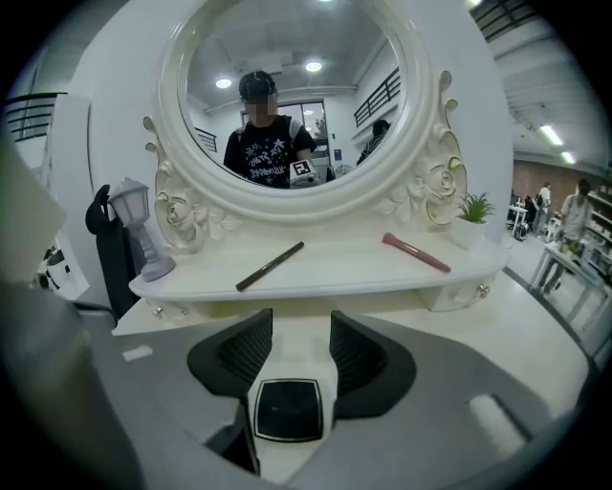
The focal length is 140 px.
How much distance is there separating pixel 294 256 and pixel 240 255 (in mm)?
110

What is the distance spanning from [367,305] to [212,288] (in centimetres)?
23.6

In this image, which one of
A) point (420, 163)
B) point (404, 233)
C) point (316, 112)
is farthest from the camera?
point (316, 112)

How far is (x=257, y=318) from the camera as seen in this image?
83 mm

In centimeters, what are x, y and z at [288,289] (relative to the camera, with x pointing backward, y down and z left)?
(-15.8, 5.5, 1.8)

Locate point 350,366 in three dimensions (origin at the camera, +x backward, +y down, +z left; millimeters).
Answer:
(-74, 82, -30)

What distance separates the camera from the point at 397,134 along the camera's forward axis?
17.2 cm

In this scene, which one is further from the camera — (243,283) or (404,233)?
(404,233)

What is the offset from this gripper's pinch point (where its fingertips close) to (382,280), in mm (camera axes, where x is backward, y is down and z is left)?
(-40, -8, -94)

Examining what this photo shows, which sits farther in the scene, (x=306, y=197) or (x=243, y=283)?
(x=306, y=197)

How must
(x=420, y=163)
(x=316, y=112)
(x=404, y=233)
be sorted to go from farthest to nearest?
1. (x=316, y=112)
2. (x=404, y=233)
3. (x=420, y=163)

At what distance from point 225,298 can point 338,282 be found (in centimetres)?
13.9

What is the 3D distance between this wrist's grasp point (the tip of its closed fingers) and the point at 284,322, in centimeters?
13.3

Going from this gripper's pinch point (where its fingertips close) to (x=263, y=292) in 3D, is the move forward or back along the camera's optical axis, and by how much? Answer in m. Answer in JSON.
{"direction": "forward", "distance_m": 0.052}

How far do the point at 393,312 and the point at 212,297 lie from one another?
0.265 meters

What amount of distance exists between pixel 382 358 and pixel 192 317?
0.915 feet

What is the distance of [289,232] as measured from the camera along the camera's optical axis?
9.87 inches

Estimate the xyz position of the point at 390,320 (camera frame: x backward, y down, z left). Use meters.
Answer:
(-0.185, 0.121, -0.132)

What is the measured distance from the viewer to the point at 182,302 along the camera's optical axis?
0.596 feet

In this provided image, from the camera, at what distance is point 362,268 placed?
0.173 m

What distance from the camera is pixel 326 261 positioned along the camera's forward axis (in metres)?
0.201

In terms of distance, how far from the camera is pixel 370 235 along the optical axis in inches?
9.45

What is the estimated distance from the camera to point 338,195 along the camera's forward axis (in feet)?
0.678

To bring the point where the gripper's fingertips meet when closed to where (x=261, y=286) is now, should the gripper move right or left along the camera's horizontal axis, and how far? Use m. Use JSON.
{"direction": "left", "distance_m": 0.043}

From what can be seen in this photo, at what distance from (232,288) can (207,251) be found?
163mm

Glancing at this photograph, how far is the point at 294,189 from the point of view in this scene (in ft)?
0.706

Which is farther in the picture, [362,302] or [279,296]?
[362,302]
